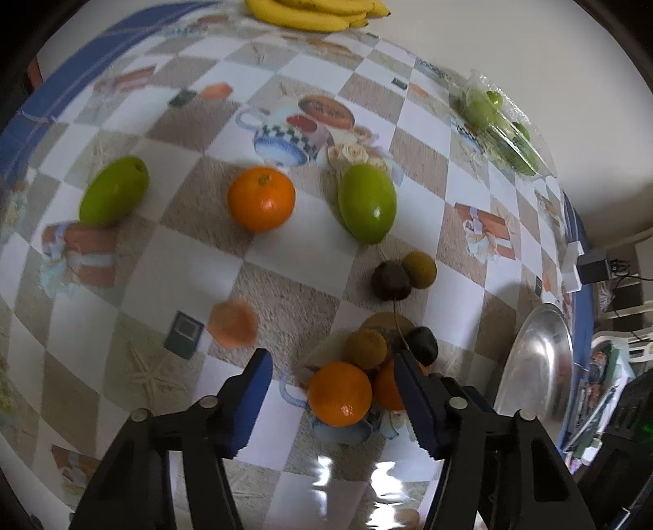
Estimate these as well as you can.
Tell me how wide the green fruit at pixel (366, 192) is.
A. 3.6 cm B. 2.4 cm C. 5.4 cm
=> A
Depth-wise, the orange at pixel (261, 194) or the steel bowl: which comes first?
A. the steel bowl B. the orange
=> B
